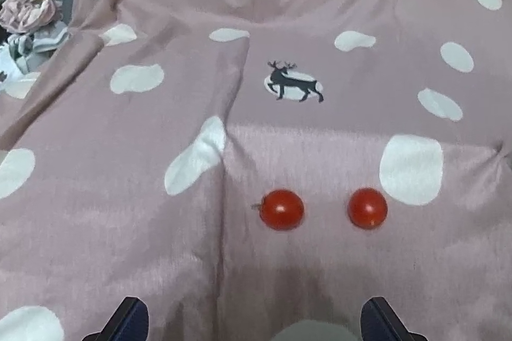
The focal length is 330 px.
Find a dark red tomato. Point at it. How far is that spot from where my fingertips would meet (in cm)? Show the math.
Where the fingertips would meet: pixel (255, 298), depth: about 13.1 cm
Dark red tomato: pixel (367, 205), depth: about 22.0 cm
Ahead = object depth - fingertip depth = 22.0 - 13.1 = 8.9 cm
Right of the fingertips: about 7.7 cm
Down from the fingertips: about -4.0 cm
Total distance = sqrt(ahead^2 + right^2 + down^2) = sqrt(8.9^2 + 7.7^2 + (-4.0)^2) = 12.4 cm
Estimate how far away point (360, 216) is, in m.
0.221
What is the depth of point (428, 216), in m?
0.244
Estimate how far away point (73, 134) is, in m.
0.283
